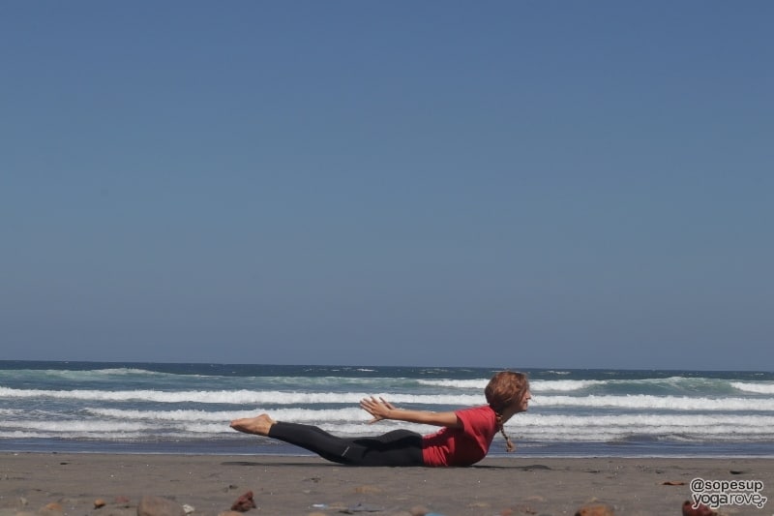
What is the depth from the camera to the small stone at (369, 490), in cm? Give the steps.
Edges: (355, 489), (380, 489)
Real span across the line of sight ≈ 18.2 cm
Span in the image = 380 − 355 = 25 px
Focal length ≈ 870 px
Depth = focal length × real span ÷ span in the image = 870 × 18.2 ÷ 25 = 633.4 cm
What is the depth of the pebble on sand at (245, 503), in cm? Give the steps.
Edges: (231, 506), (256, 506)
Real span across the line of sight ≈ 15.5 cm
Span in the image = 256 − 231 = 25 px
Depth = focal length × real span ÷ span in the image = 870 × 15.5 ÷ 25 = 539.4 cm
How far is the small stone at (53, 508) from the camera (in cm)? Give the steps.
Edges: (39, 510), (63, 510)
Real span across the line of sight ≈ 13.8 cm
Span in the image = 63 − 39 = 24 px
Depth = focal length × real span ÷ span in the image = 870 × 13.8 ÷ 24 = 500.2 cm
